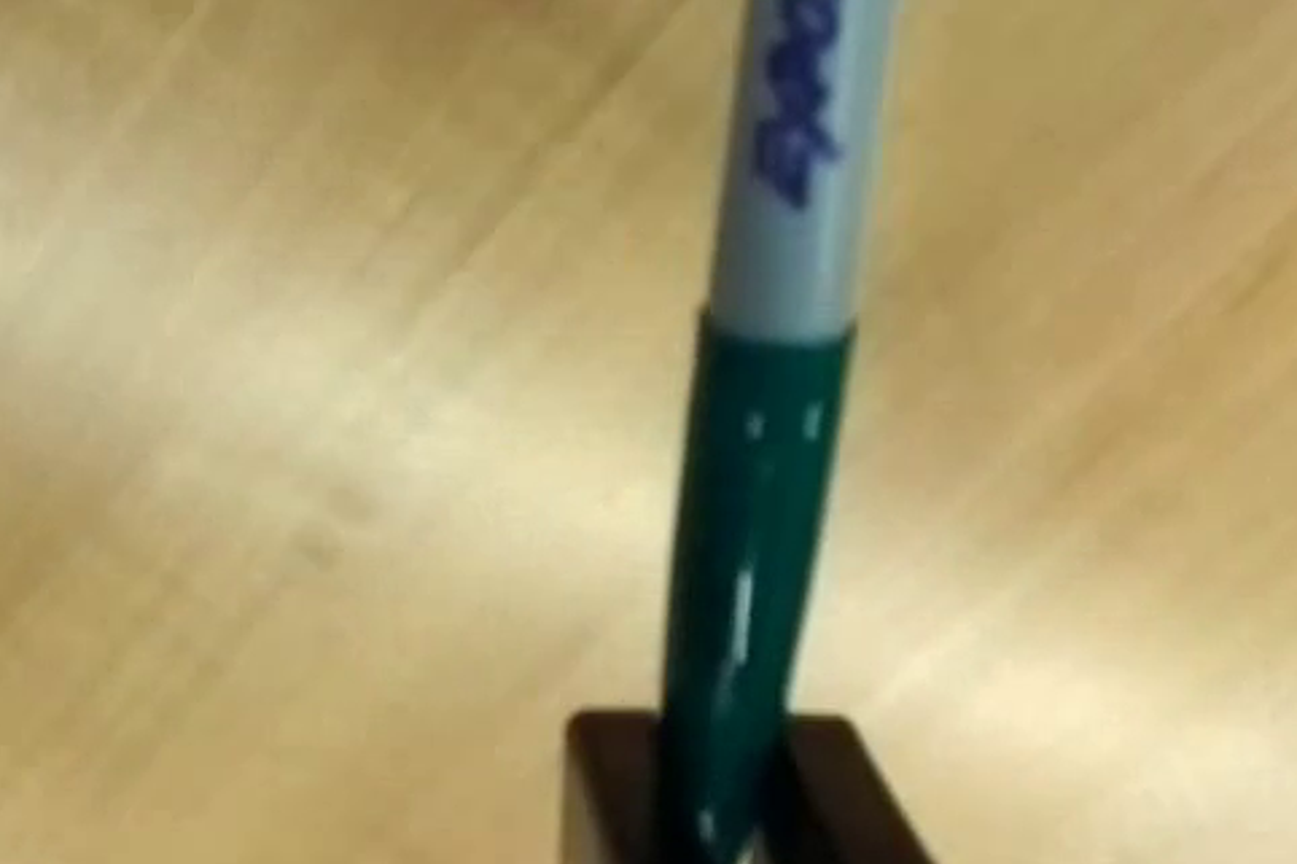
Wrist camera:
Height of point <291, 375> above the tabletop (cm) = 0
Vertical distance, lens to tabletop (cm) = 20
